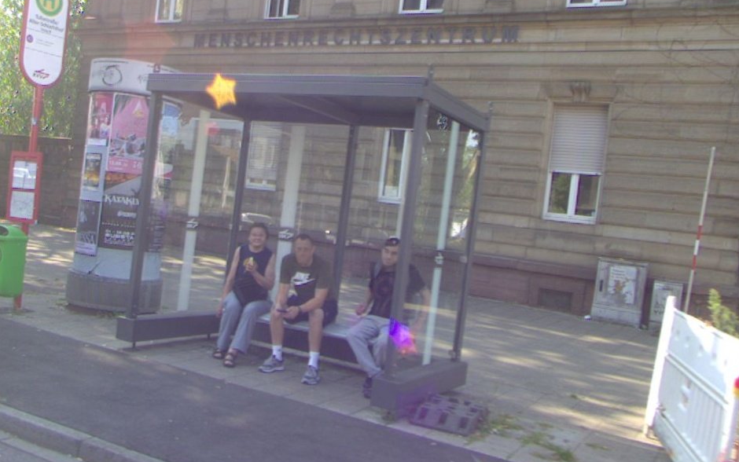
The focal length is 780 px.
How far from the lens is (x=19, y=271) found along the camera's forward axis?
7.85m

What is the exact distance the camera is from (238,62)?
18031mm

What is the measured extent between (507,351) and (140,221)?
496 cm

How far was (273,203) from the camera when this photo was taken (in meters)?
17.4

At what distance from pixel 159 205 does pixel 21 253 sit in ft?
5.32

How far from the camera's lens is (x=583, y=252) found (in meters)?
14.6

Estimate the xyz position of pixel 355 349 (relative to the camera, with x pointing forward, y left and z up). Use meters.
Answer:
(6.52, 0.13, -0.95)

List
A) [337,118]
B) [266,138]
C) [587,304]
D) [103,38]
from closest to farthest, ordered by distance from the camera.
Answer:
[337,118], [587,304], [266,138], [103,38]

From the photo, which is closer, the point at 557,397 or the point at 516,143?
the point at 557,397

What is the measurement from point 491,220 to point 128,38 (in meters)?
10.7

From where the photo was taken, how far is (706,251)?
1375 centimetres

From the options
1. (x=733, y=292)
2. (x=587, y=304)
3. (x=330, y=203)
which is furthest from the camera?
(x=330, y=203)

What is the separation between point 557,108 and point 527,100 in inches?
22.9

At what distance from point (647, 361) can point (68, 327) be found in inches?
282

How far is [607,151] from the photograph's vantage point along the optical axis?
1454 centimetres

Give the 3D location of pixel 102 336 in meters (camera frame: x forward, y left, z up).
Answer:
(7.41, 2.64, -1.01)

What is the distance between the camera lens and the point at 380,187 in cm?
1670

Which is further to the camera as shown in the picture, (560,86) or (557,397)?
(560,86)

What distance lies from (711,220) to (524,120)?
3588mm

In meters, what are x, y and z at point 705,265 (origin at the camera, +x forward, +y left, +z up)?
(13.73, -5.56, -0.56)

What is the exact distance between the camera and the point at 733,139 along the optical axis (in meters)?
13.7

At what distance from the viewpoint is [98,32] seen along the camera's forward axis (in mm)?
19845
